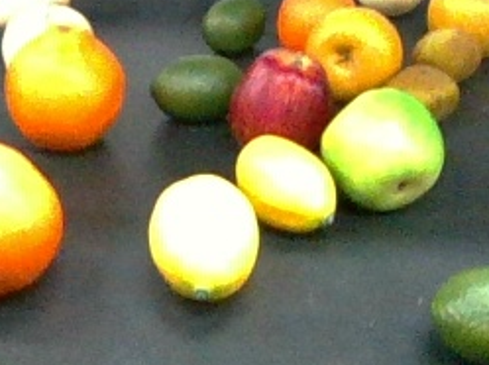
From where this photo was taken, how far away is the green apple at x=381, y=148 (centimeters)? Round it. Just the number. 56
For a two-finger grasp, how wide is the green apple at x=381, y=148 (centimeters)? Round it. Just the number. 8
